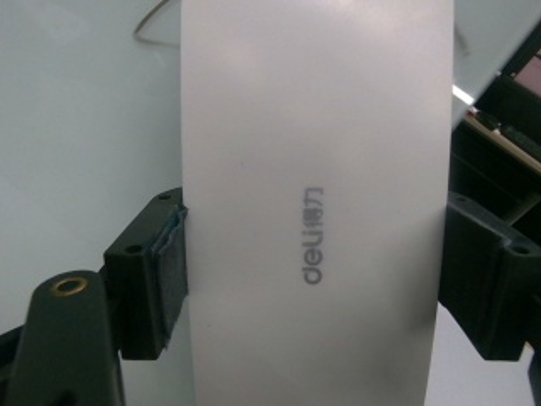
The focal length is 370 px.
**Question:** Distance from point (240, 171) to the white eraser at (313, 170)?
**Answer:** 17 mm

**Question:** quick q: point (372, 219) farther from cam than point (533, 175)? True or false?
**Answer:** false

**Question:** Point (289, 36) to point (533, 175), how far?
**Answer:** 1337 mm

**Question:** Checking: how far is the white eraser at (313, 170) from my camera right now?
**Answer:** 86 mm

